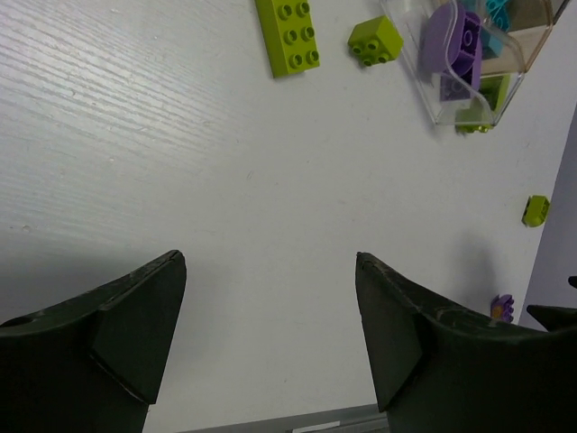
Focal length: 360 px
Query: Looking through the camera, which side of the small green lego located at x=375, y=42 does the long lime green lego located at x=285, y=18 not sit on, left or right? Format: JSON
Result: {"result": "right"}
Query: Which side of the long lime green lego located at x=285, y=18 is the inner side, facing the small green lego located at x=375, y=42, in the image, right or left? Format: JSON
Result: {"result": "right"}
